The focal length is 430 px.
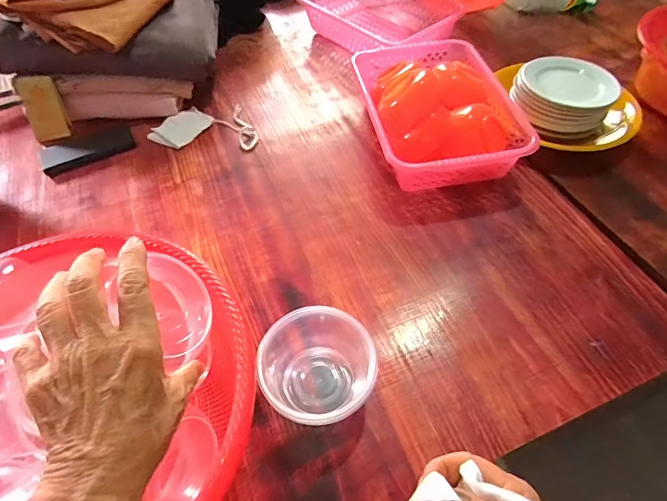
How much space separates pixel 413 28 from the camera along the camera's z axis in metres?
0.918

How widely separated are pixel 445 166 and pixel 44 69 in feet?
2.190

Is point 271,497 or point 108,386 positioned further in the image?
point 271,497

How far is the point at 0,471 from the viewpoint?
0.301 m

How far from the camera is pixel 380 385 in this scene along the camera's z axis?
0.465m

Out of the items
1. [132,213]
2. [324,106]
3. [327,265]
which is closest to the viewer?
[327,265]

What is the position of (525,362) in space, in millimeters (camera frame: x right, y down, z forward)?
(215, 125, 476)

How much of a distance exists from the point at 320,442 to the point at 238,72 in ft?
2.415

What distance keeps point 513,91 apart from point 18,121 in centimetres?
89.1

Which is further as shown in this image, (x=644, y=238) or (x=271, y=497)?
(x=644, y=238)

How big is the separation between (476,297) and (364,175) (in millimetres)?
255

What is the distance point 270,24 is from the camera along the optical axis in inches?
38.50

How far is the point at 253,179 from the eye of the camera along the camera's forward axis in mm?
663

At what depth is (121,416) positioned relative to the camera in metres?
0.229

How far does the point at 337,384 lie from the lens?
45.9 centimetres

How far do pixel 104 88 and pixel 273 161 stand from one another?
1.075ft

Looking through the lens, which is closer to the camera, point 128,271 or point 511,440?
point 128,271

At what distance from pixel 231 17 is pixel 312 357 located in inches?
31.42

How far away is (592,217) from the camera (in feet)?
1.972

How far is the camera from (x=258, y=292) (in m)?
0.541

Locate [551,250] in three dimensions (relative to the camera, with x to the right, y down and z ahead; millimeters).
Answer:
(292, 0, 571)

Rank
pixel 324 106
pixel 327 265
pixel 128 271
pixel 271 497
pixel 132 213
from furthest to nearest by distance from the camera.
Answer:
pixel 324 106 → pixel 132 213 → pixel 327 265 → pixel 271 497 → pixel 128 271

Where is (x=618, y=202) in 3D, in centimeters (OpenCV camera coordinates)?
(40.0, -6.7, 59.7)
